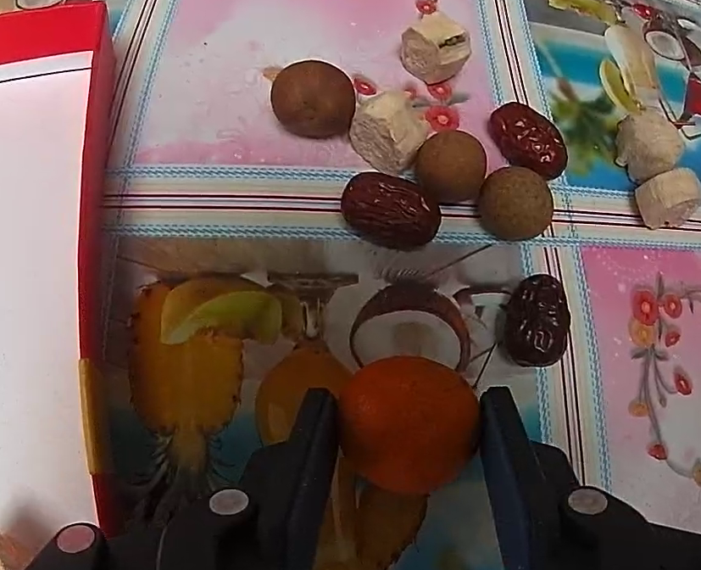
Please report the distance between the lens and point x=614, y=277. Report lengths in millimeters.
157 mm
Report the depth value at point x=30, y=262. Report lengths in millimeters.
132 mm
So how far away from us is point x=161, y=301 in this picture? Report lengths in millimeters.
140 mm
